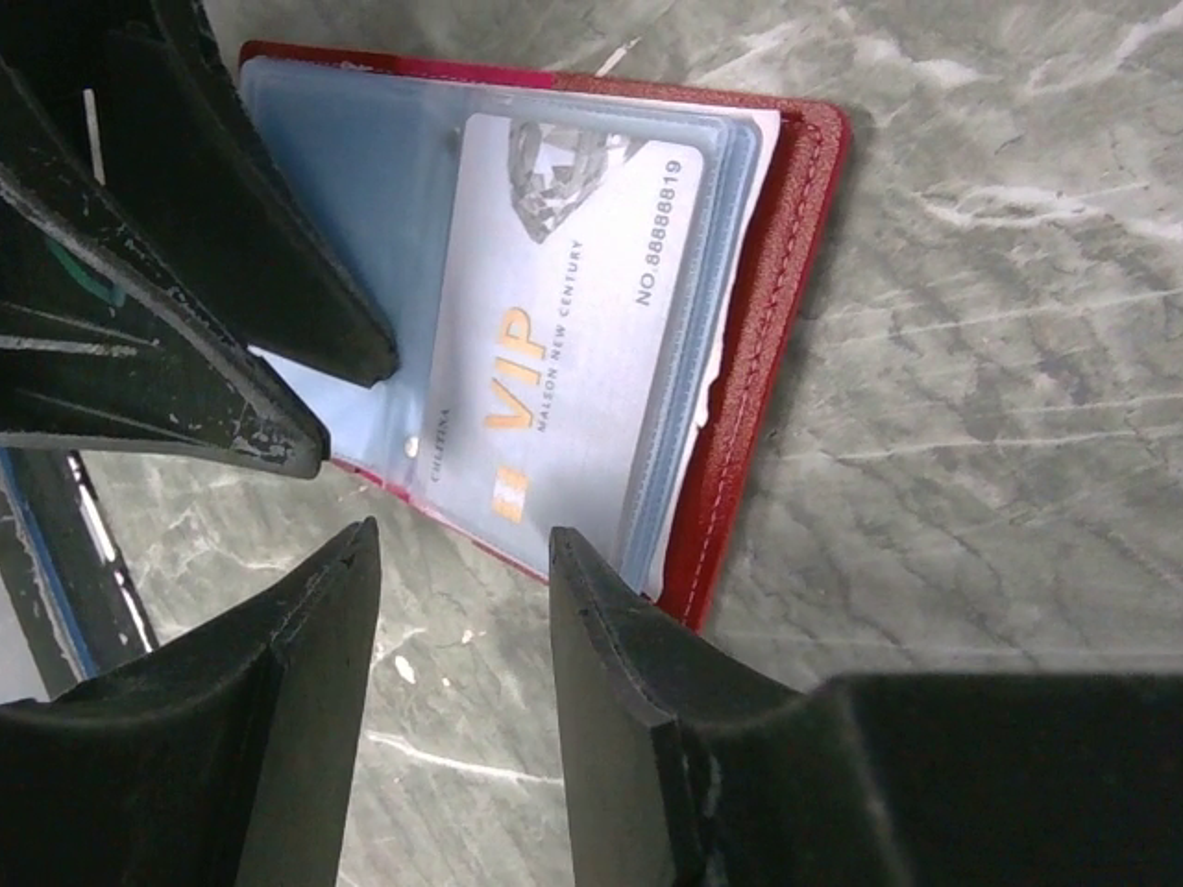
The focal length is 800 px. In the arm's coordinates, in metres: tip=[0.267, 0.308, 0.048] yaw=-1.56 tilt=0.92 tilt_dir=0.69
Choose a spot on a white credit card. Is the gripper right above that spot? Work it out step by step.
White credit card: at (577, 194)
Going straight down, the gripper lands at: (539, 510)
Error right in the image ≈ 0.008 m
Error up in the image ≈ 0.063 m
Image right, in the arm's axes = (cos(yaw), sin(yaw)) = (cos(-1.56), sin(-1.56)) = (0.011, -1.000)
Image up, in the arm's axes = (-sin(yaw), cos(yaw)) = (1.000, 0.011)
Move = error right * image right + error up * image up = 0.008 * (0.011, -1.000) + 0.063 * (1.000, 0.011) = (0.063, -0.007) m
Target = tip + move = (0.267, 0.308) + (0.063, -0.007) = (0.330, 0.301) m
Distance to move = sqrt(0.063^2 + (-0.007)^2) = 0.063 m
Lined up (within 0.02 m)? 0.063 >= 0.02, so no
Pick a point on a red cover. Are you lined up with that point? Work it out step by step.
Red cover: at (817, 130)
Going straight down, the gripper lands at: (539, 510)
Error right in the image ≈ 0.049 m
Error up in the image ≈ 0.071 m
Image right, in the arm's axes = (cos(yaw), sin(yaw)) = (cos(-1.56), sin(-1.56)) = (0.011, -1.000)
Image up, in the arm's axes = (-sin(yaw), cos(yaw)) = (1.000, 0.011)
Move = error right * image right + error up * image up = 0.049 * (0.011, -1.000) + 0.071 * (1.000, 0.011) = (0.072, -0.048) m
Target = tip + move = (0.267, 0.308) + (0.072, -0.048) = (0.339, 0.260) m
Distance to move = sqrt(0.072^2 + (-0.048)^2) = 0.087 m
Lined up (within 0.02 m)? 0.087 >= 0.02, so no
